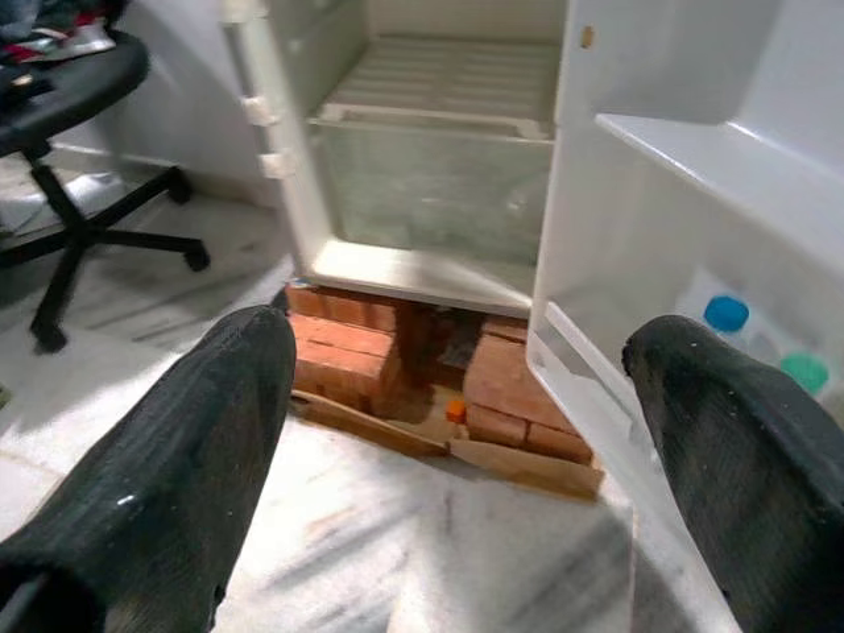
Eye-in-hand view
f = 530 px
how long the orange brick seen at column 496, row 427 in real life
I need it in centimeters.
8.9 centimeters
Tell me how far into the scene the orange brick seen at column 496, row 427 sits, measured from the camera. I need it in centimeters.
81.0 centimeters
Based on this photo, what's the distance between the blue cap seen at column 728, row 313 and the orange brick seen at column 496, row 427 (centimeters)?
43.7 centimeters
